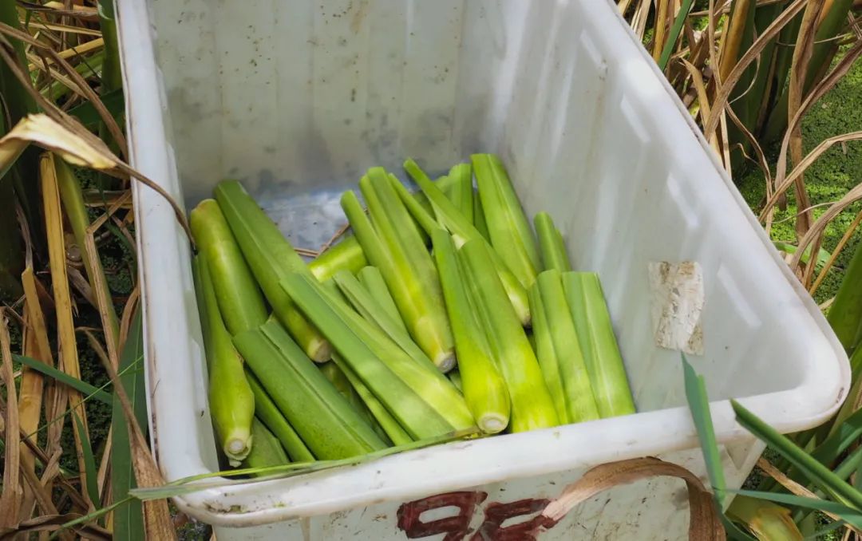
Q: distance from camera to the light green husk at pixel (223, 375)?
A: Seen from the camera, the light green husk at pixel (223, 375) lies at a depth of 1.29m.
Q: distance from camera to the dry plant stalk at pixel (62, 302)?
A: Seen from the camera, the dry plant stalk at pixel (62, 302) lies at a depth of 1.42m.
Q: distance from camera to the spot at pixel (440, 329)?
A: Seen from the camera, the spot at pixel (440, 329) lies at a depth of 1.37m.
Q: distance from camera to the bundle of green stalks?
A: Seen from the camera, the bundle of green stalks lies at a depth of 1.39m.
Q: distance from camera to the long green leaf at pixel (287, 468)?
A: Seen from the camera, the long green leaf at pixel (287, 468) lies at a depth of 1.02m.
